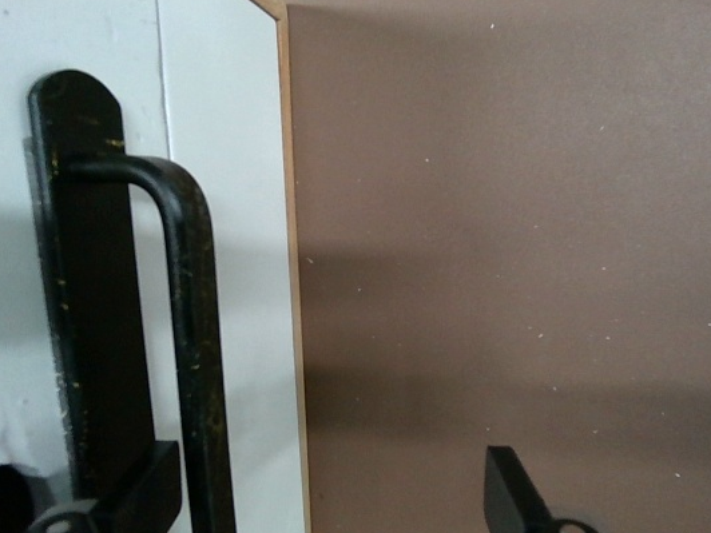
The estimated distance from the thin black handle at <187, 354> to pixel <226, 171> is 10.5 centimetres.
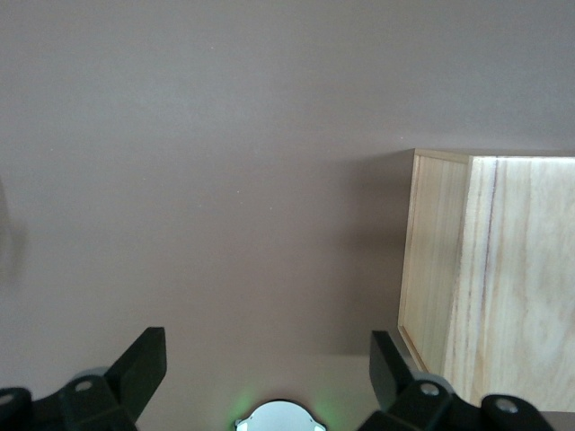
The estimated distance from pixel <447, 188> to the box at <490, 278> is 12.7 centimetres.
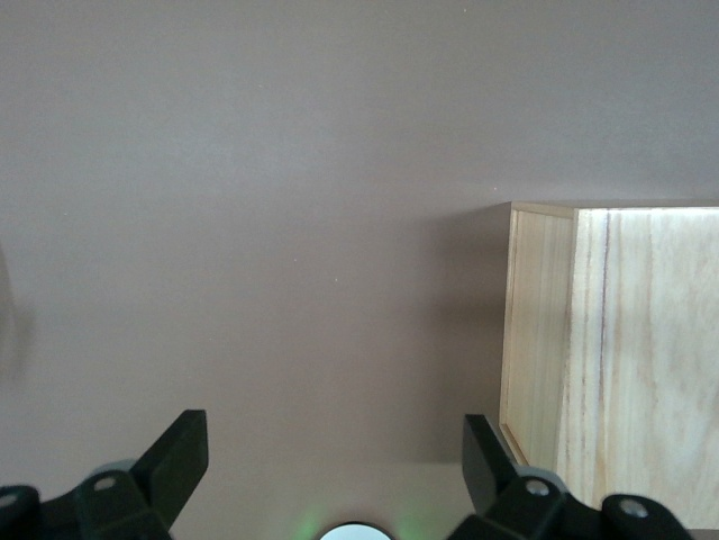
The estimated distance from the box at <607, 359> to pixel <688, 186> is 34.1 centimetres.
